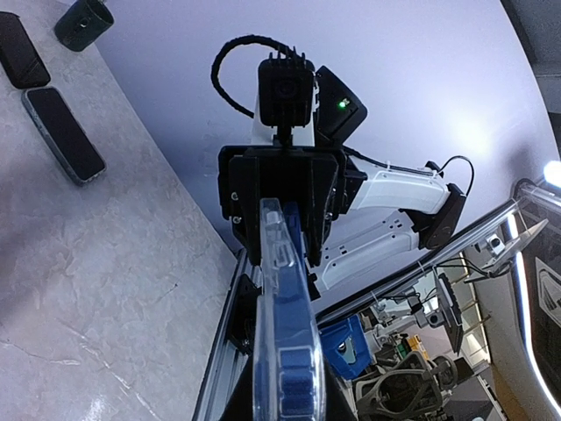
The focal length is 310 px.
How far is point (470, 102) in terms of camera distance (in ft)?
2.04

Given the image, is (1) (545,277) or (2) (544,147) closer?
(2) (544,147)

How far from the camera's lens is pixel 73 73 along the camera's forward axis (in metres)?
0.41

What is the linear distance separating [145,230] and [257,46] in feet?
1.47

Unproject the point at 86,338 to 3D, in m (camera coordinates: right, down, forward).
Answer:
(-0.180, 0.117, 0.231)

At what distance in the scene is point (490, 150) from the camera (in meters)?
0.66

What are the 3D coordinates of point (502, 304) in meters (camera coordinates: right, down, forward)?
(3.432, 1.450, 3.801)

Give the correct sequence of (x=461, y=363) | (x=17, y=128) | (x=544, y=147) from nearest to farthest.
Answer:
(x=17, y=128) → (x=544, y=147) → (x=461, y=363)

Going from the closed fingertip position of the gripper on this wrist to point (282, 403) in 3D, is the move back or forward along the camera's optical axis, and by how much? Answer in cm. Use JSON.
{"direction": "back", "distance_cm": 4.3}

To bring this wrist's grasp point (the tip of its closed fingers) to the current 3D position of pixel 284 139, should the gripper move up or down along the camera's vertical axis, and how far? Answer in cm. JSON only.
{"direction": "up", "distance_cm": 10.5}

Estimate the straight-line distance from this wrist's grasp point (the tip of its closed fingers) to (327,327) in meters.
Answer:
0.76

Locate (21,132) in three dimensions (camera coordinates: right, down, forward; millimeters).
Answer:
(-297, -89, 258)

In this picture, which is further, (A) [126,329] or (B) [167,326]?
(B) [167,326]

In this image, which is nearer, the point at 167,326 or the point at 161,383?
the point at 161,383

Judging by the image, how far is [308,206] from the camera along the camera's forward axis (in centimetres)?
21.2

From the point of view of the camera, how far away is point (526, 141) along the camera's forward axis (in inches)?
25.28

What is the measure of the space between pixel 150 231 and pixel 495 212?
824 millimetres

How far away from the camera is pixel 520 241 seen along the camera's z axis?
64.7 cm

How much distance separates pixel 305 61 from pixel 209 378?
0.38m

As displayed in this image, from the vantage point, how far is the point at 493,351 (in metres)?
4.21

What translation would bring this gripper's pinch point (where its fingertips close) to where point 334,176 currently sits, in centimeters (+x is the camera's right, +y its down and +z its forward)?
(3.7, -7.5, 12.4)

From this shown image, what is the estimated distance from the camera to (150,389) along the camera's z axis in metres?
0.26

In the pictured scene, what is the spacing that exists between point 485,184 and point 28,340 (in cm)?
91.2

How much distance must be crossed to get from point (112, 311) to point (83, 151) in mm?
213

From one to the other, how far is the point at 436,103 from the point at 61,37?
0.79m

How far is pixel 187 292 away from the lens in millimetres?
429

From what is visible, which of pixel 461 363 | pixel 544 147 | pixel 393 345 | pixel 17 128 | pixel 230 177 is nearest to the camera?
pixel 230 177
